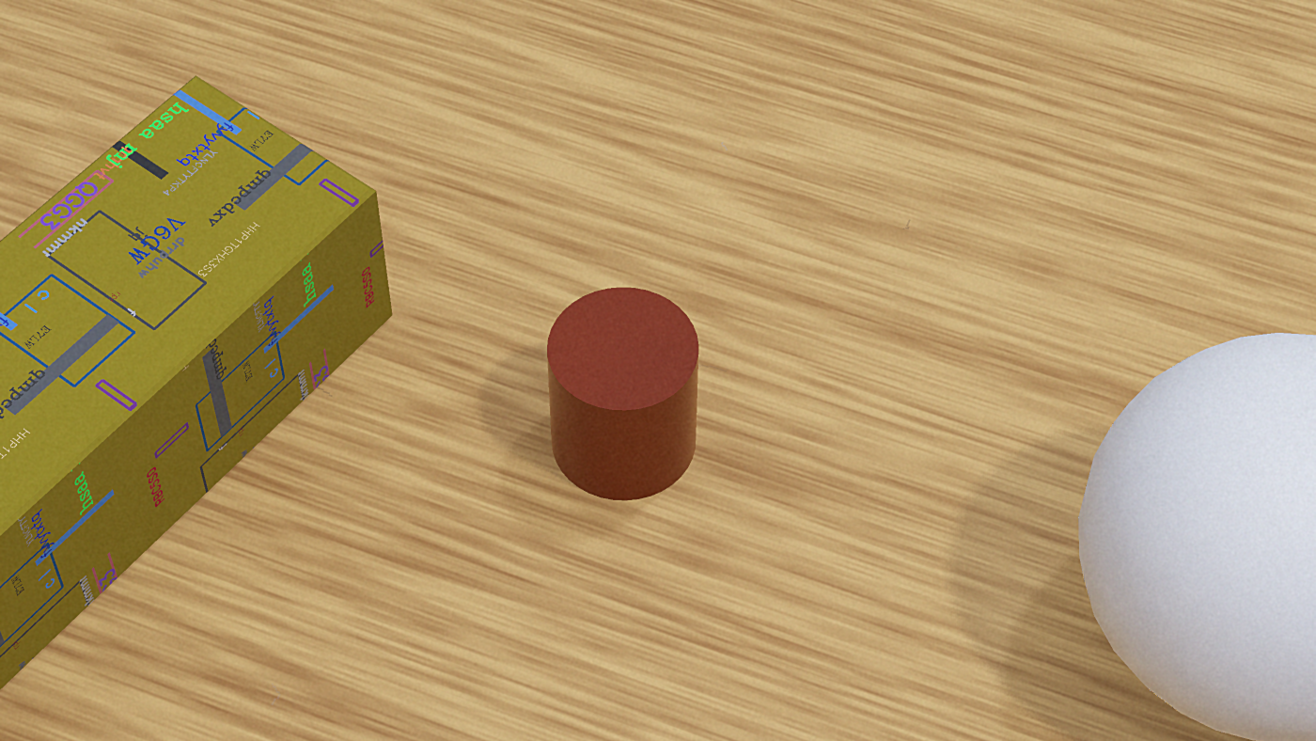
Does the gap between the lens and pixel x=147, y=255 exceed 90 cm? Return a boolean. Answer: false
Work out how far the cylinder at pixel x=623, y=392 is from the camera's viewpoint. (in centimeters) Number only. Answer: 44.5
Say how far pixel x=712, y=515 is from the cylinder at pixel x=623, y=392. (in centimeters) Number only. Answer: 3.4
